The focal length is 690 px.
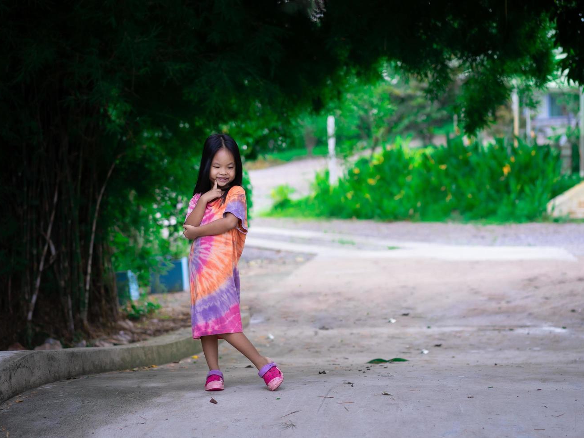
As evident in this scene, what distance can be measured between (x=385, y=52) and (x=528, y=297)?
164 inches

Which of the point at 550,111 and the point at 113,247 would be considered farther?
the point at 550,111

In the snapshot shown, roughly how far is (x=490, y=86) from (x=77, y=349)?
4331 mm

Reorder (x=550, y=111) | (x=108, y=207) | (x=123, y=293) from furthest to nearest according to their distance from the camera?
(x=550, y=111) > (x=123, y=293) > (x=108, y=207)

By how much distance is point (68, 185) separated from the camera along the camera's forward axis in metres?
6.08

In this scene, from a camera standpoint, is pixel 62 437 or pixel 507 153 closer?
pixel 62 437

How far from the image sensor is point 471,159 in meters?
19.2

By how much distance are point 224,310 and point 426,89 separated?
3810mm

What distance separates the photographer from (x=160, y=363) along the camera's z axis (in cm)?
600

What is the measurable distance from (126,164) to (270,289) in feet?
13.7

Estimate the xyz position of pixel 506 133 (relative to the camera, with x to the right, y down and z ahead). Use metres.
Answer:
(9.54, -3.80, 30.51)

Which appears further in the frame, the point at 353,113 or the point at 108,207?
the point at 353,113

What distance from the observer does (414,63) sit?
578cm

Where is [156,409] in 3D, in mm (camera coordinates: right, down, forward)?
(-650, 910, 3299)

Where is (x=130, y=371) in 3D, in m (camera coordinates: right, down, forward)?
(-1.23, 1.16, 5.23)

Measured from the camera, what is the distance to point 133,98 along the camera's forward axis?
560cm

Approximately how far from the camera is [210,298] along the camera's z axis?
12.5 feet

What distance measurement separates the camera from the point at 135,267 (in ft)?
26.3

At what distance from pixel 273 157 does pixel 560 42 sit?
125 feet

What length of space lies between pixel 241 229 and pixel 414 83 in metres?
29.4

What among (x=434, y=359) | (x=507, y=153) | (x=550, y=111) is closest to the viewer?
(x=434, y=359)

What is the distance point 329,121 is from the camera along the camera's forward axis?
21588mm

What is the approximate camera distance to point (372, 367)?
4.90m
